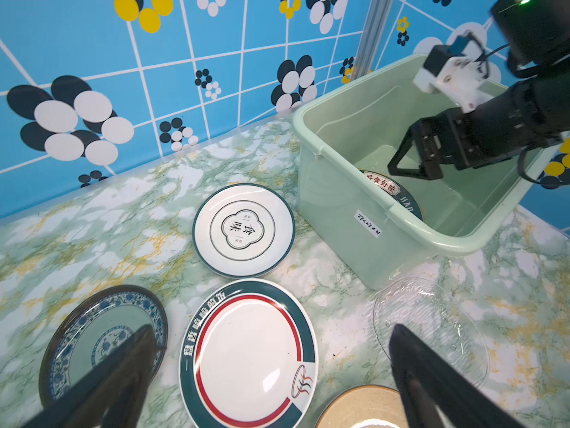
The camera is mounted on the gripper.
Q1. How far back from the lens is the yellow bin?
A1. I can't tell, because I don't see any yellow bin.

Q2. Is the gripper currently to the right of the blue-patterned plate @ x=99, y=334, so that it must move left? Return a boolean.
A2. true

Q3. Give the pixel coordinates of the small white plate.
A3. x=243, y=230

